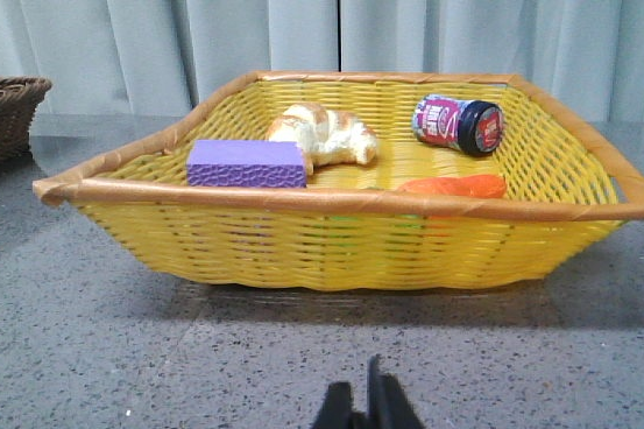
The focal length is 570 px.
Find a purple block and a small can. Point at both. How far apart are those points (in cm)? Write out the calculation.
Purple block: pixel (216, 162), depth ≈ 29.7 cm
Small can: pixel (465, 125), depth ≈ 52.1 cm
Difference across the image ≈ 18.7 cm
Depth difference = 52.1 − 29.7 = 22.4 cm
Distance = √(difference across the image² + depth difference²) = √(18.7² + 22.4²) = 29.2 cm
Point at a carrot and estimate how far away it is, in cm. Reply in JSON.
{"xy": [475, 185], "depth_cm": 38.2}
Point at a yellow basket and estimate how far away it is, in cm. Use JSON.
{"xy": [342, 232], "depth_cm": 26.8}
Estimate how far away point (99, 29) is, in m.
0.736
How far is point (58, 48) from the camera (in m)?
0.748
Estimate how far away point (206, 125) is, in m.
0.480
